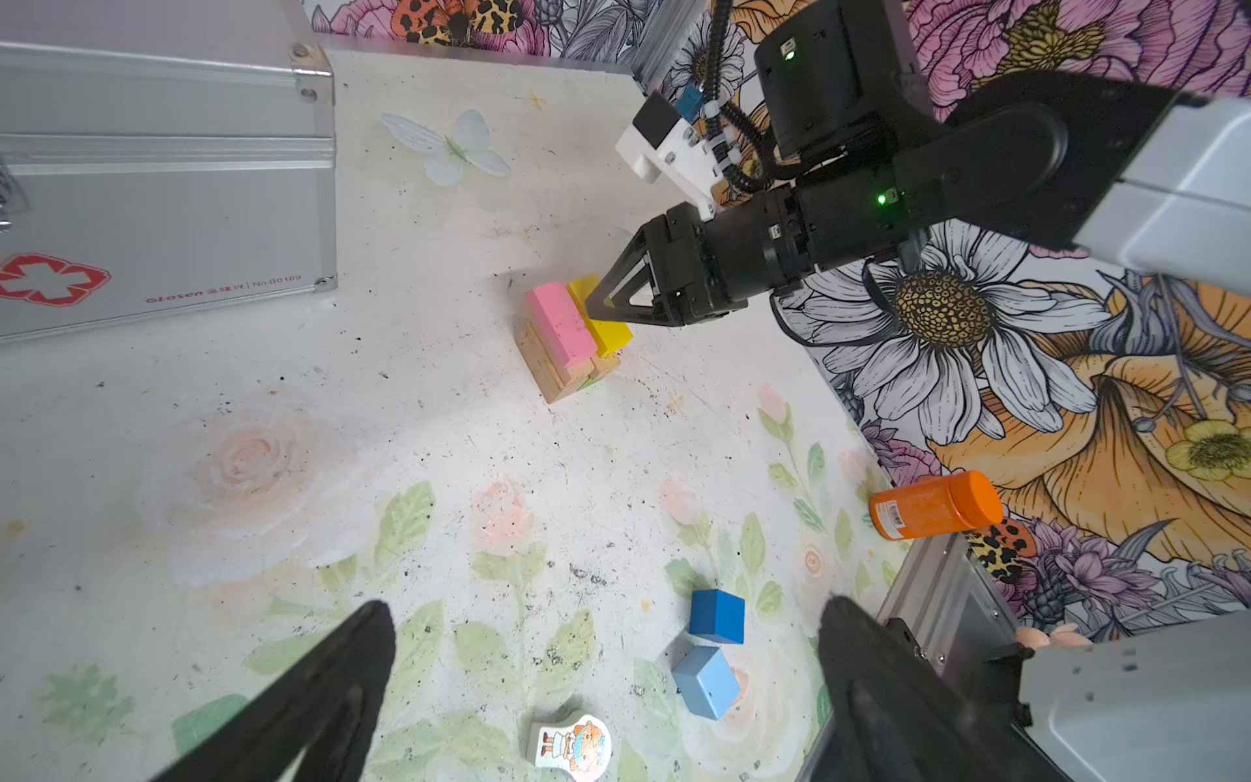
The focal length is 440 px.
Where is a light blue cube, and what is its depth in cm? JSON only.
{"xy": [710, 691], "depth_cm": 30.5}
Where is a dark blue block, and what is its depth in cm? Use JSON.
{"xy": [718, 612], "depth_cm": 33.4}
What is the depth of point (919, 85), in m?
0.225
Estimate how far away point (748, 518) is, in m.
0.423
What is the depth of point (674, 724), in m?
0.315
